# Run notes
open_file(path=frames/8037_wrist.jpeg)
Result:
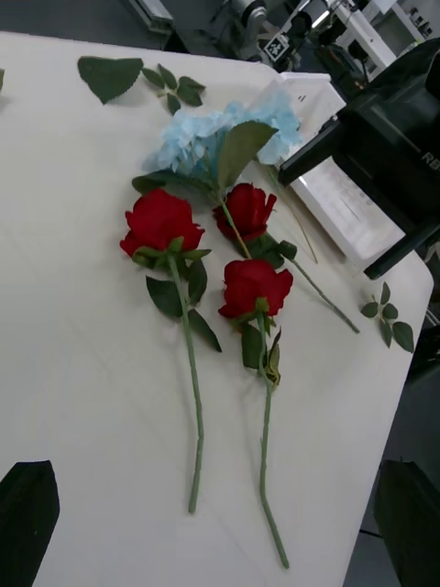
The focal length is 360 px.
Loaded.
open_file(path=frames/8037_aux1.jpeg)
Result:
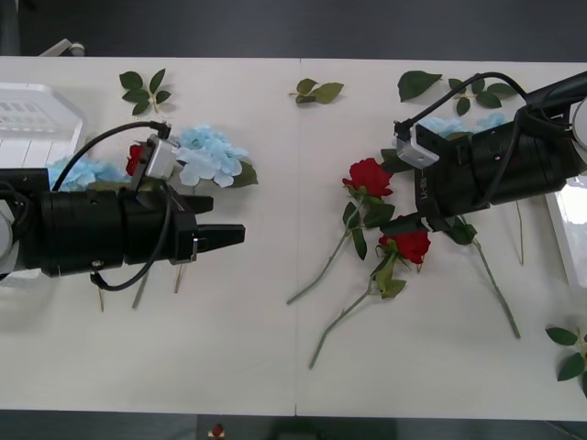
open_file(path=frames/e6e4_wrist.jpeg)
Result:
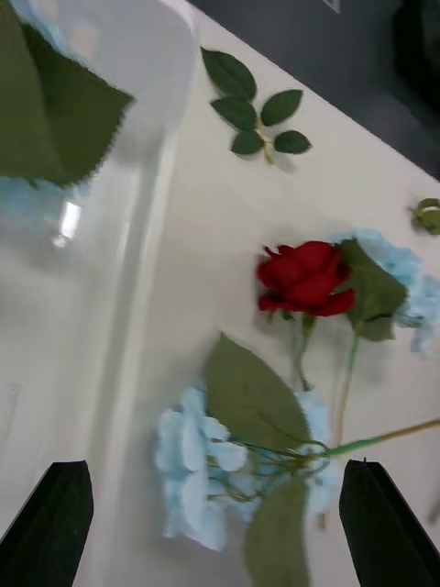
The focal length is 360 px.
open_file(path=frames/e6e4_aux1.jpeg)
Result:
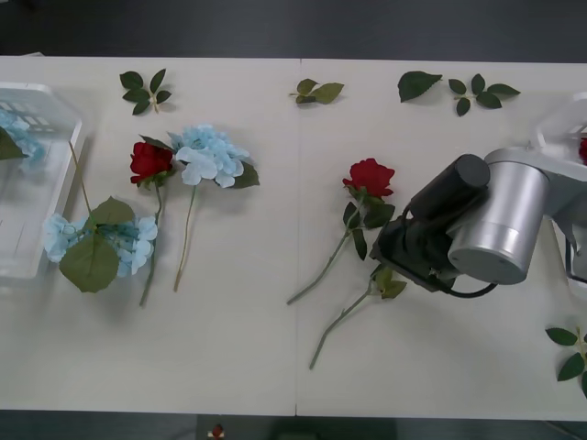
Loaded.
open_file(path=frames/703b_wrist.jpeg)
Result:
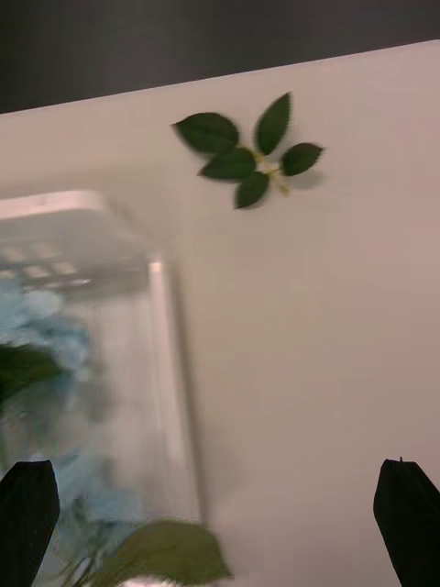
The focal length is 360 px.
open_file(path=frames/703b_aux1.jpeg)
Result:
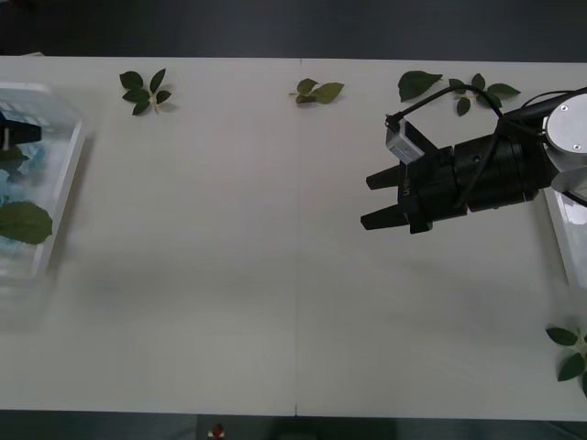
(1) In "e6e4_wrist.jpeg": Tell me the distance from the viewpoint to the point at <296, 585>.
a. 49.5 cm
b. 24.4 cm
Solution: b
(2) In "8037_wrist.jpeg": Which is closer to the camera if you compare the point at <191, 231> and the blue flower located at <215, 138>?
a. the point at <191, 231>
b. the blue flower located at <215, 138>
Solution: a
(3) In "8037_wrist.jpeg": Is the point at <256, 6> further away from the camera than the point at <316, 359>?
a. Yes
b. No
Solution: a
